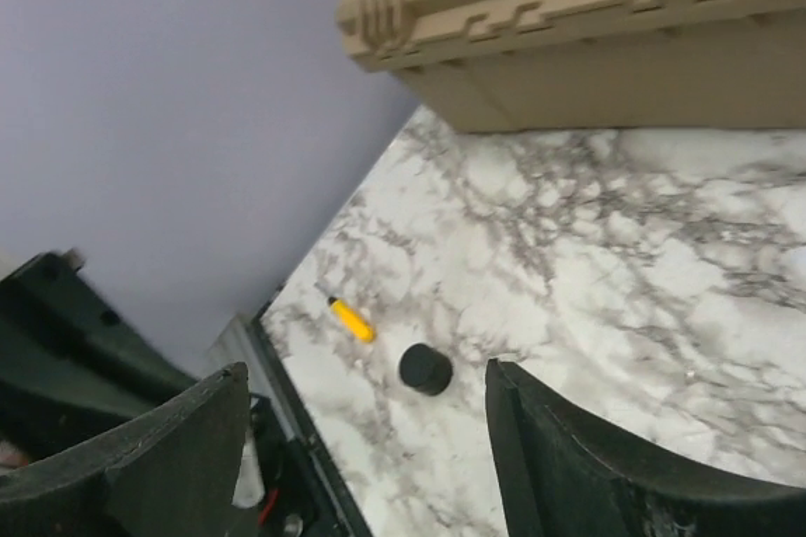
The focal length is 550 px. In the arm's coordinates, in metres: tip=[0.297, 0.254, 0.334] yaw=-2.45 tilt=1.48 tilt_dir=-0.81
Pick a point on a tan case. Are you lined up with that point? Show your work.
Tan case: pixel (509, 45)
Going straight down, the gripper lands at: (692, 535)
Offset right in the picture: about 0.008 m, ignoring height (the point only appears left of the landing spot because of the viewpoint)
Offset up in the picture: about 0.333 m
Picture right, in the arm's axes = (cos(yaw), sin(yaw)) = (cos(-2.45), sin(-2.45)) = (-0.770, -0.638)
Picture up, in the arm's axes = (-sin(yaw), cos(yaw)) = (0.638, -0.770)
Move = offset right * picture right + offset up * picture up = 0.008 * (-0.770, -0.638) + 0.333 * (0.638, -0.770) = (0.206, -0.262) m
Goal = tip + move = (0.297, 0.254) + (0.206, -0.262) = (0.503, -0.008) m
Distance to move = sqrt(0.206^2 + (-0.262)^2) = 0.333 m
Lined up (within 0.02 m)? 0.333 >= 0.02, so no
